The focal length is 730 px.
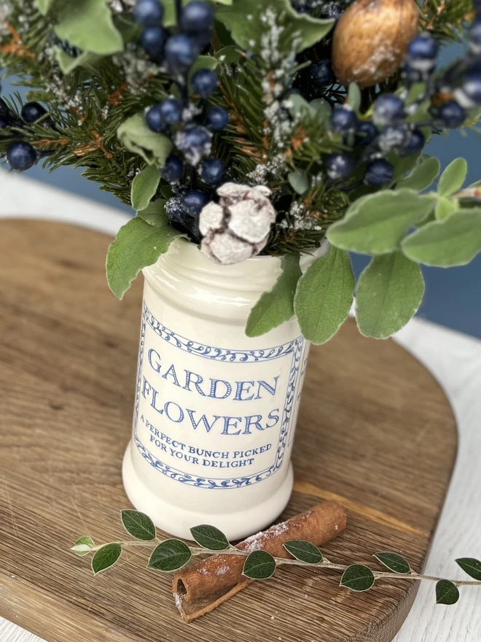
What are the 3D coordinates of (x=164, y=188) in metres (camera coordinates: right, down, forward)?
(-0.05, -0.09, 0.47)

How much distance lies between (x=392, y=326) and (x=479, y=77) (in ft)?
0.53

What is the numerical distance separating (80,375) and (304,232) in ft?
1.26

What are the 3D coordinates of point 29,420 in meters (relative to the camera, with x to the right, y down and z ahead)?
(-0.20, 0.09, 0.68)

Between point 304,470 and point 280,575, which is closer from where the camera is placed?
point 280,575

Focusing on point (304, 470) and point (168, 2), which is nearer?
point (168, 2)

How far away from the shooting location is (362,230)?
37 centimetres

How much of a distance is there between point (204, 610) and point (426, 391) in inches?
15.0

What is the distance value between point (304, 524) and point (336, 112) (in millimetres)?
354

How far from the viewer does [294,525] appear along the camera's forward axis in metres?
0.59

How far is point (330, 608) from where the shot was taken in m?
0.54

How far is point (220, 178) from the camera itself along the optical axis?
16.2 inches

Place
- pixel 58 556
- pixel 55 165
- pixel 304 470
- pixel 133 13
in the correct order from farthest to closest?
pixel 304 470 → pixel 58 556 → pixel 55 165 → pixel 133 13

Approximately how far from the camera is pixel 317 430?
0.73 metres

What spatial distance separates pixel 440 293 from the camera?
110 cm

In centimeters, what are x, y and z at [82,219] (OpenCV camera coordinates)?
(-25, -16, 116)

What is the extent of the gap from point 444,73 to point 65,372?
20.3 inches

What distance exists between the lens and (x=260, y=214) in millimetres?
393

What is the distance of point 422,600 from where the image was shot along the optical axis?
0.61 metres

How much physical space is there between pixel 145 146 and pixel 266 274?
12 cm

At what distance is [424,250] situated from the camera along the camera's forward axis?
37cm

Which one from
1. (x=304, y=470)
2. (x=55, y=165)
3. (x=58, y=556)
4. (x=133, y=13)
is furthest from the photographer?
(x=304, y=470)

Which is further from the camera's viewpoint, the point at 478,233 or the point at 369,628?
the point at 369,628
